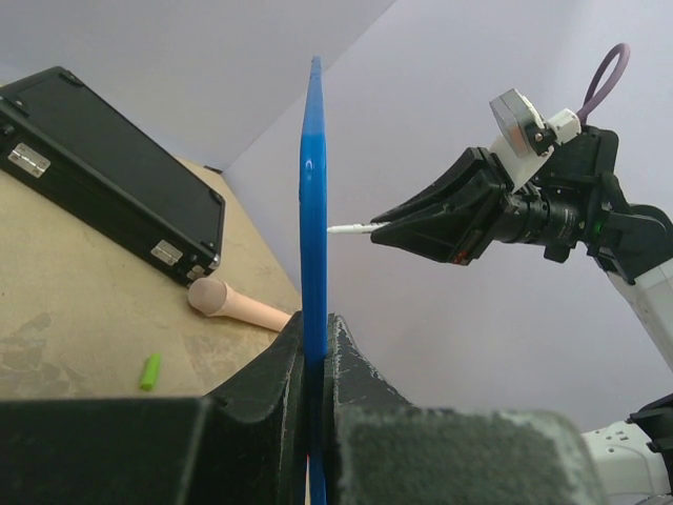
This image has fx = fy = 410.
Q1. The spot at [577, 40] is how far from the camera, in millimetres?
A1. 758

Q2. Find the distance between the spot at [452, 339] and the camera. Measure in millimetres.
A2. 785

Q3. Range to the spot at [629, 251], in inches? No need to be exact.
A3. 15

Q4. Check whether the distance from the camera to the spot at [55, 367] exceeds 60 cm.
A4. No.

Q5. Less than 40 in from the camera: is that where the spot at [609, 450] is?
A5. Yes.

